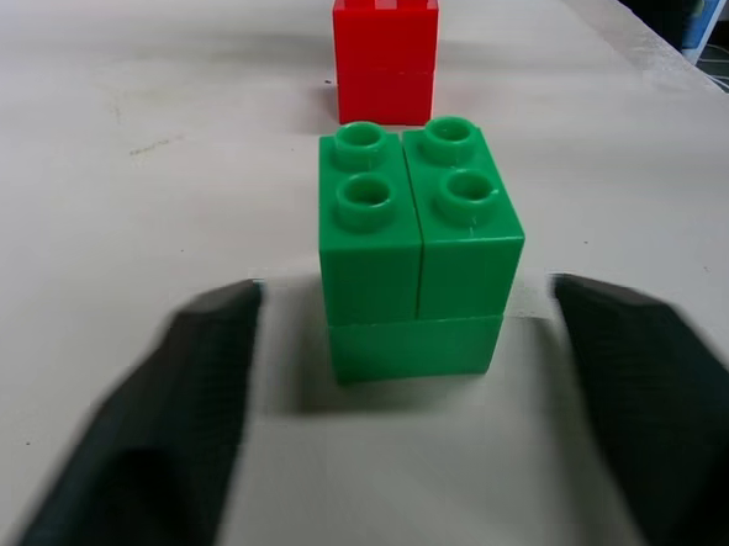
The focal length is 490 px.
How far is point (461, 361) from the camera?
95 millimetres

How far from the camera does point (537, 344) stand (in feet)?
0.34

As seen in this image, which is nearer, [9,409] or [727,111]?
[9,409]

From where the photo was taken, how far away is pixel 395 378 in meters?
0.10

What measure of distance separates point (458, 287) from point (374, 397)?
0.097 feet

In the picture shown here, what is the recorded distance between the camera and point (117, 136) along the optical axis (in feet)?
0.55

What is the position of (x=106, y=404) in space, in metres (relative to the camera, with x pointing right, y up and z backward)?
(-0.036, -0.018, -0.067)

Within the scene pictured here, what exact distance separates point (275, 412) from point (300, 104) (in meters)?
0.13

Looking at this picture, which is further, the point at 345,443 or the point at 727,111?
the point at 727,111

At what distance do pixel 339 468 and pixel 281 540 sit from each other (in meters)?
0.01

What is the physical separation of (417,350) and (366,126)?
1.79 inches

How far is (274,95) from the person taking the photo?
18.9cm

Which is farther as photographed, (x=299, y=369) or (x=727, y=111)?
(x=727, y=111)

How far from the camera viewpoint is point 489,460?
0.09m

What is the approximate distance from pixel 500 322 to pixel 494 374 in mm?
17

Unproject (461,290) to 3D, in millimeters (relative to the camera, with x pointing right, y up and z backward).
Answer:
(17, -3, -84)

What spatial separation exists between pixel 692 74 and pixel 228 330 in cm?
22.1

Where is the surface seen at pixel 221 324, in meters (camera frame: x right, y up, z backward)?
(-0.024, -0.009, -0.082)

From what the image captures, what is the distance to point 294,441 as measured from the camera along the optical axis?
0.09m

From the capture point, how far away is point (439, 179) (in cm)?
8.9

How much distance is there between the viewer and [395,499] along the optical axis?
84 mm
